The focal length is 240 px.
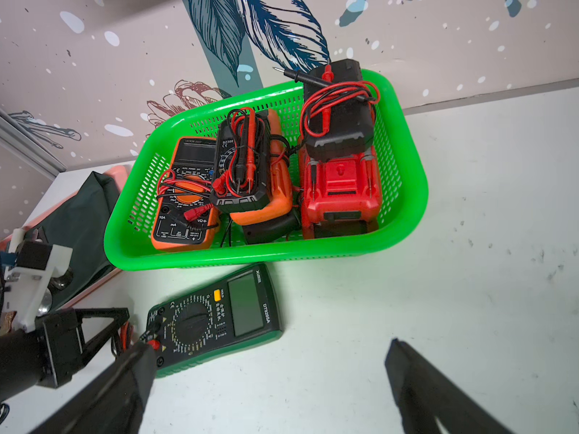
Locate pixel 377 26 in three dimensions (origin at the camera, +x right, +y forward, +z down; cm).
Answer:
(13.3, 38.3, -27.1)

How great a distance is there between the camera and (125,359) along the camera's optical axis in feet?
0.26

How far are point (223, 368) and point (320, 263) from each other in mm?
164

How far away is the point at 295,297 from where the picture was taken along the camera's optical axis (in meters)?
0.30

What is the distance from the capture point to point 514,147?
0.35m

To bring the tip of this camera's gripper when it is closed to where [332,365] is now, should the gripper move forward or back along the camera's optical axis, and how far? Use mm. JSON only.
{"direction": "forward", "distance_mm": 166}

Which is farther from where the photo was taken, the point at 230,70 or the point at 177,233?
the point at 230,70

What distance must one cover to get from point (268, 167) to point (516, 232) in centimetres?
28.4

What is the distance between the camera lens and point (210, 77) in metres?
0.45

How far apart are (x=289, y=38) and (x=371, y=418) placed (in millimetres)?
480

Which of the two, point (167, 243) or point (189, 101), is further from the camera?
point (189, 101)

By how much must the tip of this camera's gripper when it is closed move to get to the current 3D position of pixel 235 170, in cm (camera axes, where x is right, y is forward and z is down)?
(-4.8, 15.0, -9.4)

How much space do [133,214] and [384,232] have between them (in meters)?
0.32

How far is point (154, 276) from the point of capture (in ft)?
1.18

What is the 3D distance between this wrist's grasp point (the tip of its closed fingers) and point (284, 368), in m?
0.20

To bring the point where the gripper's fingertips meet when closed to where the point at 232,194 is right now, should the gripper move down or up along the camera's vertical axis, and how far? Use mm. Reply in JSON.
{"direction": "up", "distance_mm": 73}

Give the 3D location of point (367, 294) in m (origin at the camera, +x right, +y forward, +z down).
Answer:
(0.088, 0.291, 0.084)

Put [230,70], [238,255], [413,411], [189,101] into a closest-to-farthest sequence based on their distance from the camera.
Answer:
[413,411]
[238,255]
[230,70]
[189,101]

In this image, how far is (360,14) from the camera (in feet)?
1.22

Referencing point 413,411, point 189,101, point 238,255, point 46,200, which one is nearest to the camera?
point 413,411

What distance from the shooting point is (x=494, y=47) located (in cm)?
39.7

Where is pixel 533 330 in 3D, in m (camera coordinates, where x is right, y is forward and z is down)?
(0.224, 0.247, 0.098)

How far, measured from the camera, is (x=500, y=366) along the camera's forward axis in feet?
0.78

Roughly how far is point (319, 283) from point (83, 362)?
0.935 feet

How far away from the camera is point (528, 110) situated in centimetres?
37.5

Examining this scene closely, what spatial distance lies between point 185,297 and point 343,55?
42.9 cm
